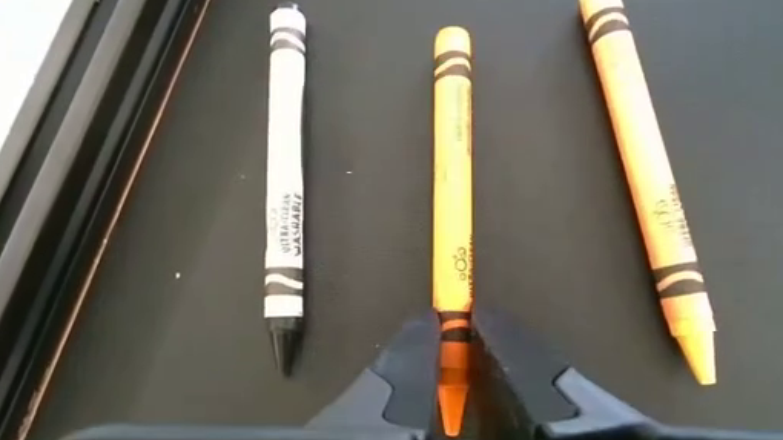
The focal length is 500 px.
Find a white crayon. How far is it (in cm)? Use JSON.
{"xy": [284, 178], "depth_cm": 11.4}
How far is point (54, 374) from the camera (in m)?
0.121
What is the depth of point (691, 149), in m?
0.110
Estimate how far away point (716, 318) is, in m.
0.103
